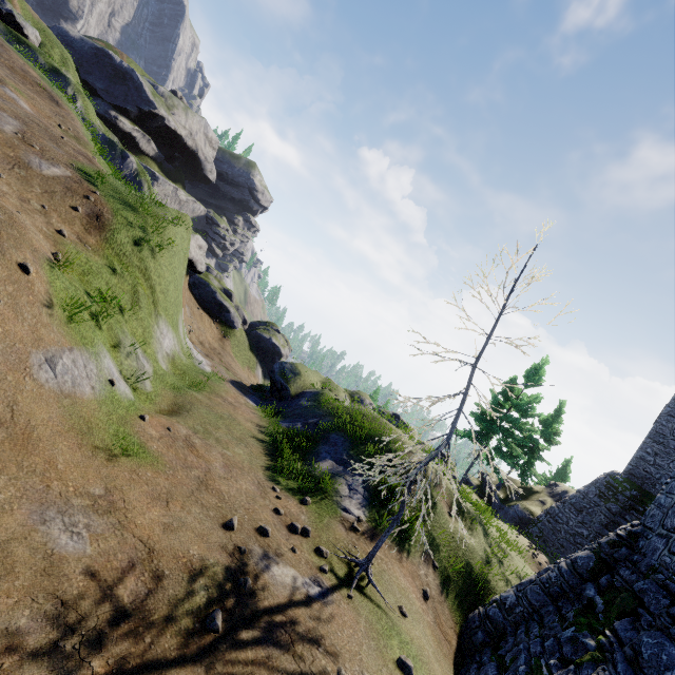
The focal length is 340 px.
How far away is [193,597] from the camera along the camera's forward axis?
16.3 ft

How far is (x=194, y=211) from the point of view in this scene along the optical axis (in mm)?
66438

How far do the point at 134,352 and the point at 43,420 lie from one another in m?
5.68

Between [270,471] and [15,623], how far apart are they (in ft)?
25.5

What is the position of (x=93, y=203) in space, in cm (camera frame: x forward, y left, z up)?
(1341, 970, 534)

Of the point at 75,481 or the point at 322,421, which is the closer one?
the point at 75,481

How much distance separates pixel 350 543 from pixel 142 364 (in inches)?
358

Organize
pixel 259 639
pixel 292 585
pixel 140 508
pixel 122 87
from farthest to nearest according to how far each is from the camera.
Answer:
1. pixel 122 87
2. pixel 292 585
3. pixel 140 508
4. pixel 259 639

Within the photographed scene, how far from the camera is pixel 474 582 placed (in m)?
11.5

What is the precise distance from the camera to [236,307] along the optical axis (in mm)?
37250

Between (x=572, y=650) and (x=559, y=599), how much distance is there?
2.42 metres

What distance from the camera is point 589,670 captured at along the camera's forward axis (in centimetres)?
596

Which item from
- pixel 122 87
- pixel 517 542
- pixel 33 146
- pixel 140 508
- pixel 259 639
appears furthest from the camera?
pixel 122 87

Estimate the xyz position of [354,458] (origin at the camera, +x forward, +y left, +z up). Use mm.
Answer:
(13305, -686, -4761)

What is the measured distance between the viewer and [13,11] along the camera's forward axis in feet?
102

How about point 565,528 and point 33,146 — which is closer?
point 33,146

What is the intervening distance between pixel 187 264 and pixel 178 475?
68.4ft

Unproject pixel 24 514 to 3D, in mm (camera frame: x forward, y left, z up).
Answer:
(4586, 4249, -2400)

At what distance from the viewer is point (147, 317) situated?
14.0 metres

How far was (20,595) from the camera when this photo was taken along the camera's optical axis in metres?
3.72

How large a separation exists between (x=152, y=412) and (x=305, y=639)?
7.24 m

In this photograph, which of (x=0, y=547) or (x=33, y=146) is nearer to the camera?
(x=0, y=547)

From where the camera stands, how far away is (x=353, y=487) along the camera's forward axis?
11633mm
